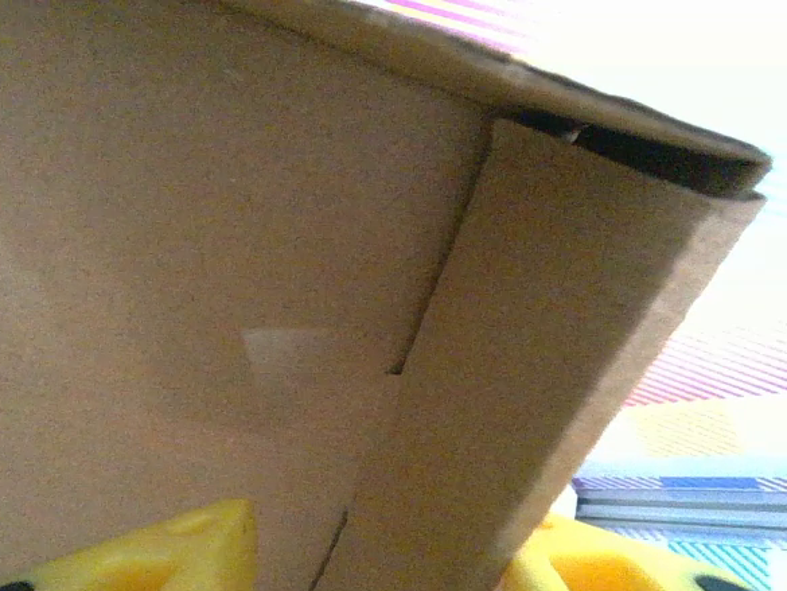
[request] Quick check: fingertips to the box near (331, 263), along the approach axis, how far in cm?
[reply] 2.6
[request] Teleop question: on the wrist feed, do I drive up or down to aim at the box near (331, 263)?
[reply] up
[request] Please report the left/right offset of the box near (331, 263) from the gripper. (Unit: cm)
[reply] 0.5 to the left
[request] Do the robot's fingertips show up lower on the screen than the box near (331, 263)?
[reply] yes
